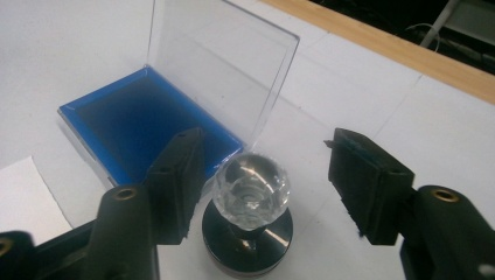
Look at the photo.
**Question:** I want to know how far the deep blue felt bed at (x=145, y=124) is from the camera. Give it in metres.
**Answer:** 0.200 metres

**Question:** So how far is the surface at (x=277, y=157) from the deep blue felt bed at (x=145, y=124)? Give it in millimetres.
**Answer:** 107 millimetres

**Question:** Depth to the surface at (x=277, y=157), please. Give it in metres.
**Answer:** 0.202 metres

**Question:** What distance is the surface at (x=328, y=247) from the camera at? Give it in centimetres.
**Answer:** 16.1 centimetres

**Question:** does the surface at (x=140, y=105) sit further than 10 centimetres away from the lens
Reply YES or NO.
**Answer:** YES

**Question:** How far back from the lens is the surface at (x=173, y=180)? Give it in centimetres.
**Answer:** 7.2 centimetres

